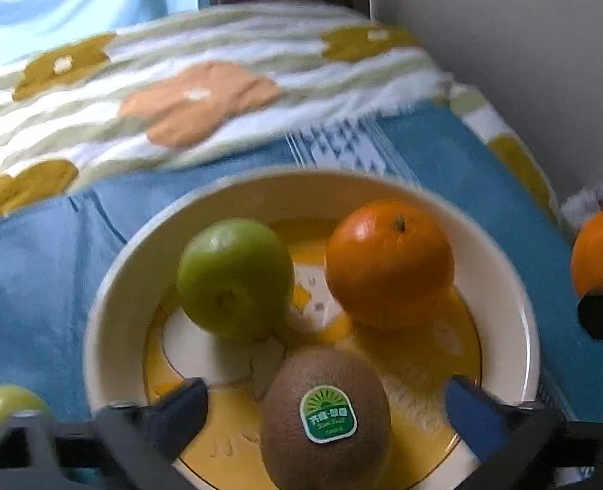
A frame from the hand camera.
Say the depth of point (293, 189).
Looks like 254 mm.
Which one is farther, camera-wise: point (160, 82) or point (273, 303)?
Point (160, 82), I'd say.
How far would I have to move to get from point (423, 358) to point (273, 303) in a straight line?
I get 74 mm.
Depth reading at point (20, 297)?
237 mm from the camera.
Camera-to-point (2, 197) range?
About 607 mm.
How far away from the viewer does point (423, 358) sit?
Point (423, 358) sits about 198 mm away.
Estimate depth: point (141, 471).
Point (141, 471) sits about 70 mm away.
